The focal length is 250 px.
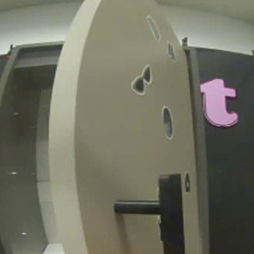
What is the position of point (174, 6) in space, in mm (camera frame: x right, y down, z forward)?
(393, -1520, 2310)

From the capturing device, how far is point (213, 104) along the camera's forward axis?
1.14 meters

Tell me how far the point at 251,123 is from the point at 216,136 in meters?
0.22

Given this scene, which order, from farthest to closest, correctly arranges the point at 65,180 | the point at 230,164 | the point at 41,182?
the point at 230,164 → the point at 41,182 → the point at 65,180

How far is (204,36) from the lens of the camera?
225.1 cm

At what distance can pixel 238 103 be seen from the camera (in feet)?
3.81

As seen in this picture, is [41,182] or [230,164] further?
[230,164]

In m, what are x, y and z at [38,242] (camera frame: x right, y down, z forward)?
(-0.256, 0.330, 0.565)

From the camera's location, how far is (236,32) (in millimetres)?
2400

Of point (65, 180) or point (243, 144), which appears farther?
point (243, 144)

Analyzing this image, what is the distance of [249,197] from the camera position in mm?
992

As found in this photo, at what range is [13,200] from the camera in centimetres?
46.7

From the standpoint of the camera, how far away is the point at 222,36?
231.9 cm

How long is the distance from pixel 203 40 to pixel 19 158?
2201mm

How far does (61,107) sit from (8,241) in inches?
16.23

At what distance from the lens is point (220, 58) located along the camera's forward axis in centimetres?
126.5

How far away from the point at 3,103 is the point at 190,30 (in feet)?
7.33
